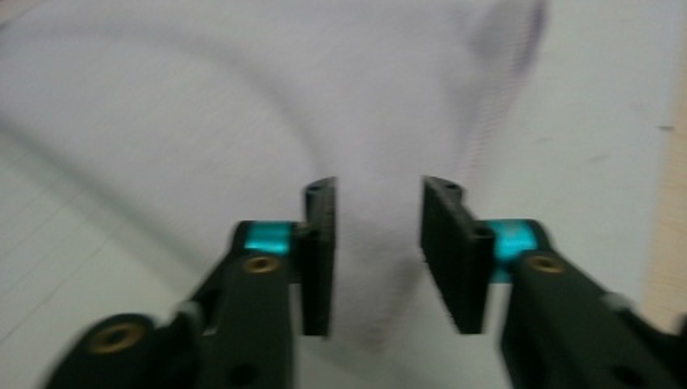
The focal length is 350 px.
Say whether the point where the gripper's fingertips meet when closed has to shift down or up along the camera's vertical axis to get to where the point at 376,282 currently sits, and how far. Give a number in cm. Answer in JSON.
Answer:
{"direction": "down", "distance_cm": 2.7}

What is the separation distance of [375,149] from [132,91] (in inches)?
6.66

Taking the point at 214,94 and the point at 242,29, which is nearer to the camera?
the point at 214,94

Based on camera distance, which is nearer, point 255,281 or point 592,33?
point 255,281

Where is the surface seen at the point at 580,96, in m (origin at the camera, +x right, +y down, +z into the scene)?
(0.119, -0.049, 0.176)

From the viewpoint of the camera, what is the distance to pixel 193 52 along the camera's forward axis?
0.808 ft

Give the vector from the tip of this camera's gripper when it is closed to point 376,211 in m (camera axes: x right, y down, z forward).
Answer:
(0.006, 0.001, 0.038)

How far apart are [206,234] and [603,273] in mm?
157

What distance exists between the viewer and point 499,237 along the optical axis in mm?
76

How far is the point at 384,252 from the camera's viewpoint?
5.50 inches

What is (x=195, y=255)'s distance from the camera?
150 millimetres

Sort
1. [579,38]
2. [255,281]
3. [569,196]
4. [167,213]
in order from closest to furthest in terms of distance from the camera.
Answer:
[255,281] → [569,196] → [167,213] → [579,38]

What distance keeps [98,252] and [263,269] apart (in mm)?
131

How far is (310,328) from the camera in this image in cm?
8.2

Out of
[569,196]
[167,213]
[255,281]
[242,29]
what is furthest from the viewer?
[242,29]

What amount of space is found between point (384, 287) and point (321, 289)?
0.194ft

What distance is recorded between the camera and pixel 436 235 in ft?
0.295

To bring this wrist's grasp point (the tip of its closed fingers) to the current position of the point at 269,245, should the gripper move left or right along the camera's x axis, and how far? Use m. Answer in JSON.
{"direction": "left", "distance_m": 0.025}

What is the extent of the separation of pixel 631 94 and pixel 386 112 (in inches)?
4.74

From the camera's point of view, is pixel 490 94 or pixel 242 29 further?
pixel 242 29

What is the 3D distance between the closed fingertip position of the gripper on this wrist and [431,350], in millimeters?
50

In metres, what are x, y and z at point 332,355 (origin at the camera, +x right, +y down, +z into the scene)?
(-0.003, 0.055, 0.120)

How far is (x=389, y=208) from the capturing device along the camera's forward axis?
15.1 cm

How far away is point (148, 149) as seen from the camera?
0.192m

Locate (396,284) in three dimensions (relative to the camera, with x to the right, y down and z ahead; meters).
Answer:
(0.020, 0.034, 0.131)

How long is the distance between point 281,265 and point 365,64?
17.2cm

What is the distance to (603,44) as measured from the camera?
197 millimetres
